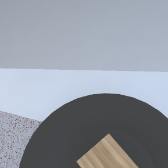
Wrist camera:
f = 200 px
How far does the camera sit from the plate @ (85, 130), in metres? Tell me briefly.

The plate @ (85, 130) is at a depth of 0.294 metres.

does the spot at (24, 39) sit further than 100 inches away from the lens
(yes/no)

No.

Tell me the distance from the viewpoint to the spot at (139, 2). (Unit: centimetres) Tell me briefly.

From where the picture was taken, the spot at (139, 2) is about 126.0 centimetres away.

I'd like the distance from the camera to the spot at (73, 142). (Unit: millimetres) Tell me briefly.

Relative to the camera, the spot at (73, 142) sits at a depth of 291 millimetres.

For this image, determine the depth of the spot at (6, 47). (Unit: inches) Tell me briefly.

Along the camera's viewing axis, the spot at (6, 47) is 49.7 inches out.

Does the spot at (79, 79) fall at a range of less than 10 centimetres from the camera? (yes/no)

No.

